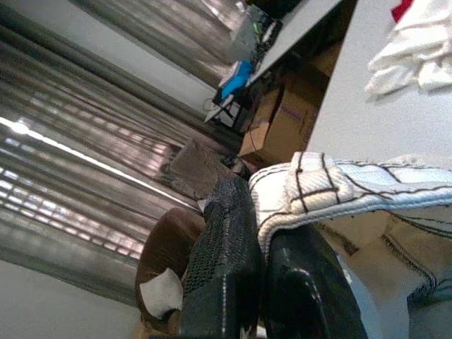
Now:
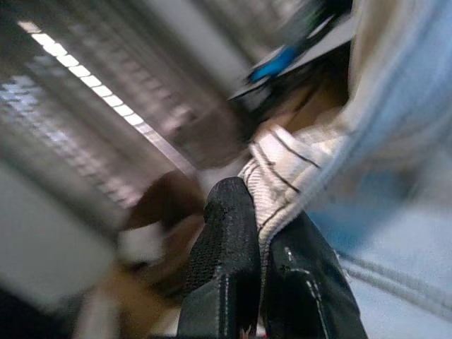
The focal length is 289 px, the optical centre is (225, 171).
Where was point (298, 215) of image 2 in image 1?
on the gripper
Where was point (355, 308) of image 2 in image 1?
on the gripper
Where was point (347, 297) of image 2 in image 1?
on the gripper
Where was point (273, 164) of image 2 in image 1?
moved
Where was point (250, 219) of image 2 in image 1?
on the gripper
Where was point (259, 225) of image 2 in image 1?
on the gripper
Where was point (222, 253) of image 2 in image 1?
on the gripper
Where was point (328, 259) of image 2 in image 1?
on the gripper
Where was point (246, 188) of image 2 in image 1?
on the gripper
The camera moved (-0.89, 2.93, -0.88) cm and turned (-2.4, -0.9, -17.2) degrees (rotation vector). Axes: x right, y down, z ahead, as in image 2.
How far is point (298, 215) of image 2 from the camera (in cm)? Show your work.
Match in image 1: it moves with the camera, so can't triangulate
Estimated depth ≈ 6.7 cm
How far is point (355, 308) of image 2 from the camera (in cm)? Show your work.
Match in image 1: it moves with the camera, so can't triangulate
Estimated depth ≈ 6.0 cm
